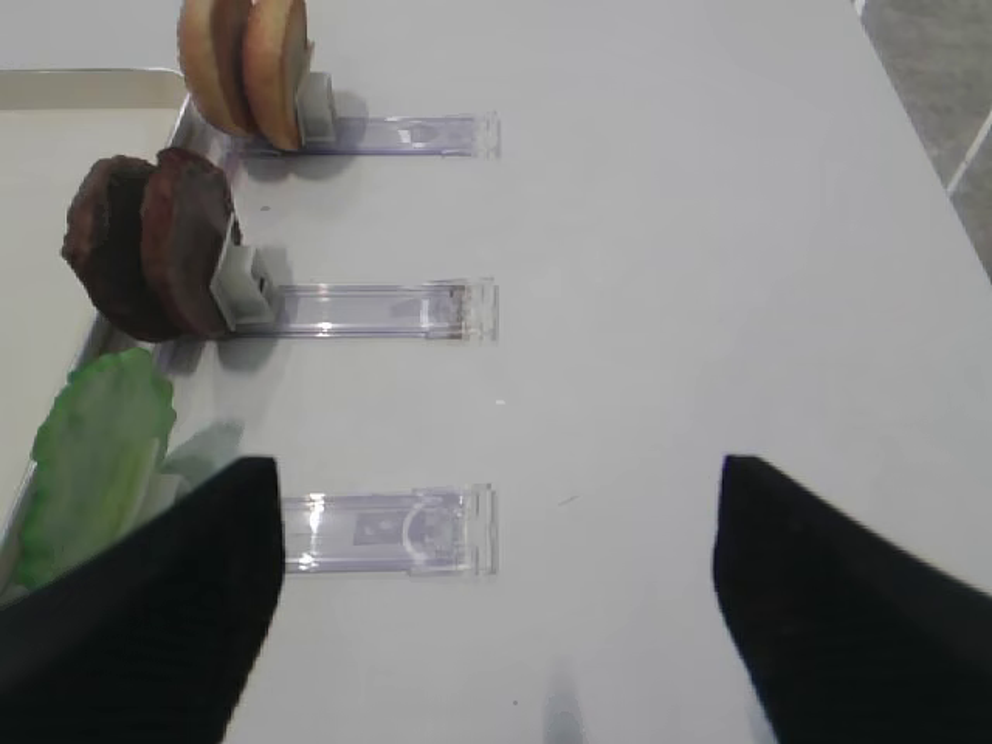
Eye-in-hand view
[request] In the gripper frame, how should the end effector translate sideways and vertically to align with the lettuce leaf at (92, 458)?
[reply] 14.4 cm left and 6.8 cm down
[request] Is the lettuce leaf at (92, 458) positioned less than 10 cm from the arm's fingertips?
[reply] no
